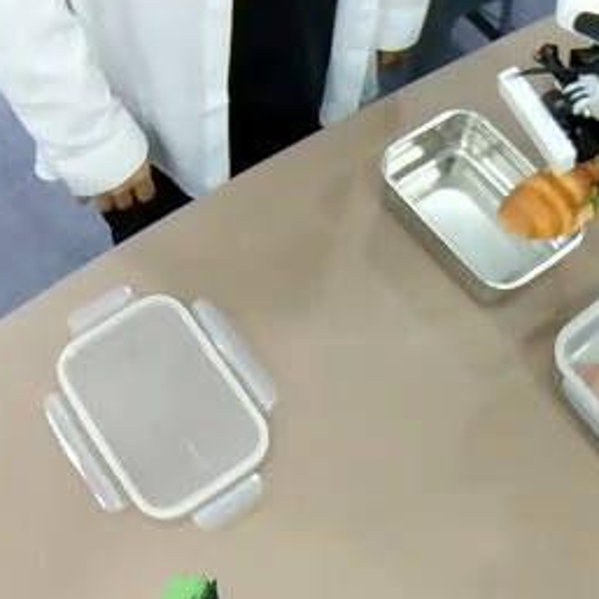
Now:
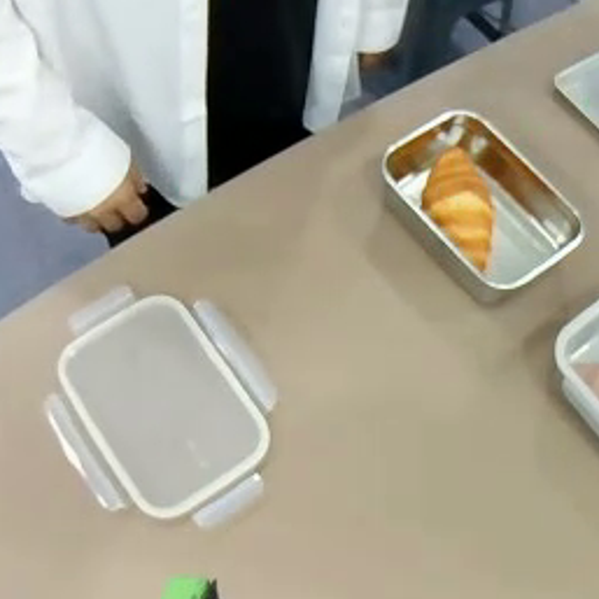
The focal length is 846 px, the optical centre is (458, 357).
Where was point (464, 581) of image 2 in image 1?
[464, 581]
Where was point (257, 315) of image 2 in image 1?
[257, 315]
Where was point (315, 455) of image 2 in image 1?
[315, 455]
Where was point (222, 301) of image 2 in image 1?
[222, 301]
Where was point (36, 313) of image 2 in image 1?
[35, 313]
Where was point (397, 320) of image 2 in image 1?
[397, 320]
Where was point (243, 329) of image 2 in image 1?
[243, 329]
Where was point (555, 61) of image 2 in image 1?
hidden
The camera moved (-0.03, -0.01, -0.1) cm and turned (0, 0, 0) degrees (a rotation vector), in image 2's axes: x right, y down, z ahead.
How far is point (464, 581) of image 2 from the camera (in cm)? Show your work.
Same point in image 1: (464, 581)
Lens distortion: small
Without the rotation = (464, 581) rotated by (0, 0, 0) degrees = (464, 581)
Parallax in x = 464 - 464 = 0 px, too small to triangulate
Depth ≈ 68.5 cm
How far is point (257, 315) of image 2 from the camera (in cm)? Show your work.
Same point in image 1: (257, 315)
Lens distortion: small
Without the rotation = (257, 315) rotated by (0, 0, 0) degrees = (257, 315)
Parallax in x = 257 - 257 = 0 px, too small to triangulate
Depth ≈ 74.6 cm
